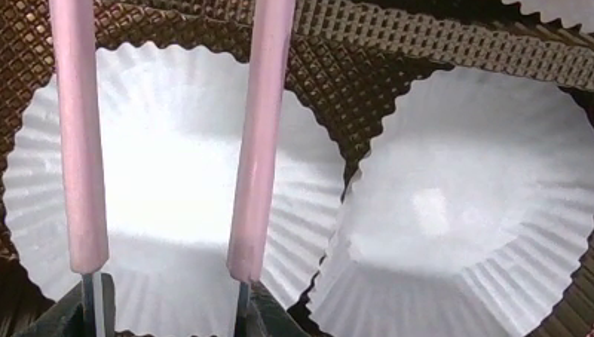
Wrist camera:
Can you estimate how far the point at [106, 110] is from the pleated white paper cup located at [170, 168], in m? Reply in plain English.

That's roughly 0.026 m.

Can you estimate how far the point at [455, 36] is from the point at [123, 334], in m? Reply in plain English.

That's roughly 0.117 m.

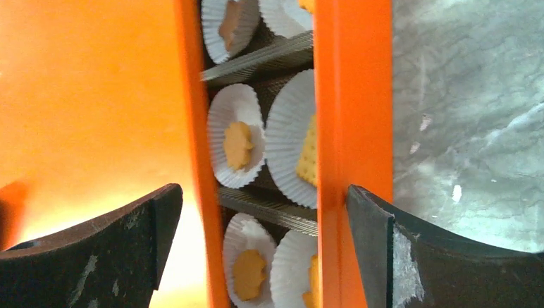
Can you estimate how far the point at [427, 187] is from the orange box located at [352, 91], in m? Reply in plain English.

That's roughly 0.068 m.

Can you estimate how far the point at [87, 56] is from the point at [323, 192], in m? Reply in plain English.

That's roughly 0.179 m.

